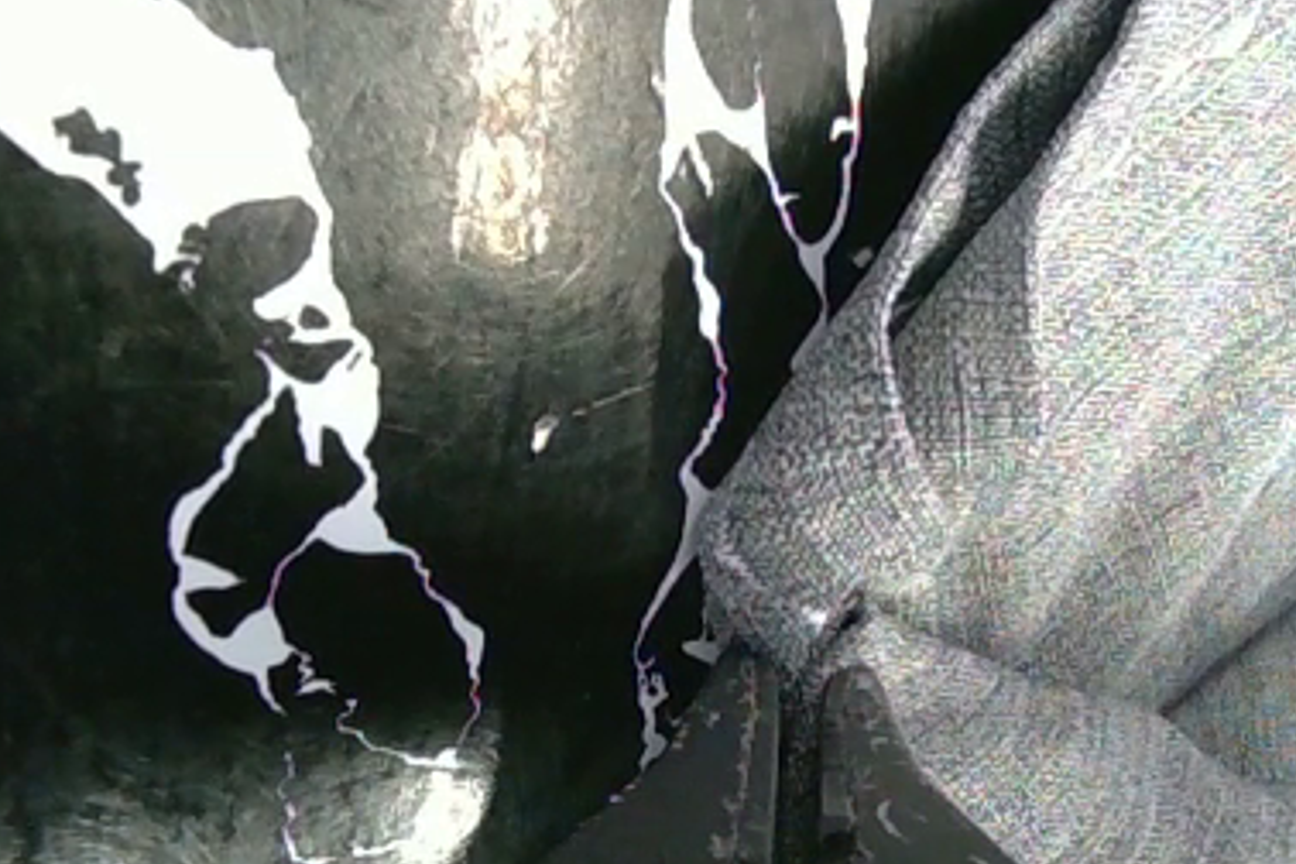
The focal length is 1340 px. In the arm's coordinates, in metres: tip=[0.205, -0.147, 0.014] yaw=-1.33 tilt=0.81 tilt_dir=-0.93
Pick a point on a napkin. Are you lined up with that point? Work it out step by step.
Napkin: at (1205, 365)
Spot straight below the gripper: (810, 686)
Error right in the picture ≈ 0.084 m
Error up in the picture ≈ 0.009 m
Picture right, in the arm's axes = (cos(yaw), sin(yaw)) = (cos(-1.33), sin(-1.33)) = (0.238, -0.971)
Picture up, in the arm's axes = (-sin(yaw), cos(yaw)) = (0.971, 0.238)
Move = error right × picture right + error up × picture up = 0.084 × (0.238, -0.971) + 0.009 × (0.971, 0.238) = (0.029, -0.079) m
Target = tip + move = (0.205, -0.147) + (0.029, -0.079) = (0.234, -0.226) m
Distance to move = √(0.029² + (-0.079)²) = 0.084 m
Lined up (within 0.02 m)? 0.084 ≥ 0.02, so no
